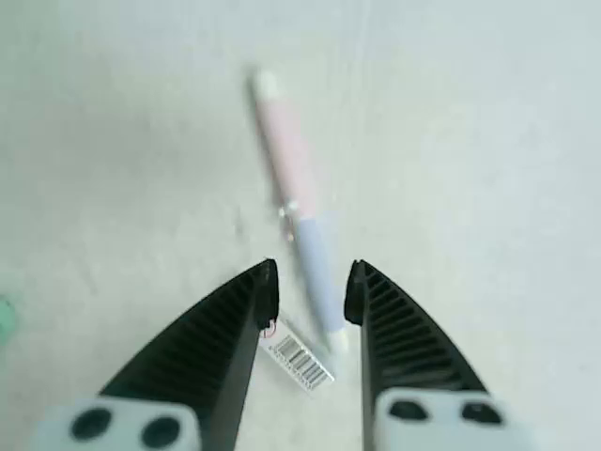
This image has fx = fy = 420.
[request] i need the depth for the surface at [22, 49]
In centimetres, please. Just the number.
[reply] 20
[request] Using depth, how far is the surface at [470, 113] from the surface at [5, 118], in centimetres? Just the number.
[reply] 22
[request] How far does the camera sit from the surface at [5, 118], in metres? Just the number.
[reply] 0.20
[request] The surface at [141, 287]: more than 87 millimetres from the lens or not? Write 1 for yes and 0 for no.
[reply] 1
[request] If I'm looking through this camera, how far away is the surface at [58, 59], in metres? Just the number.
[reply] 0.20
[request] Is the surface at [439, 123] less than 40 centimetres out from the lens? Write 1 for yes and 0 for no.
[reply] 1
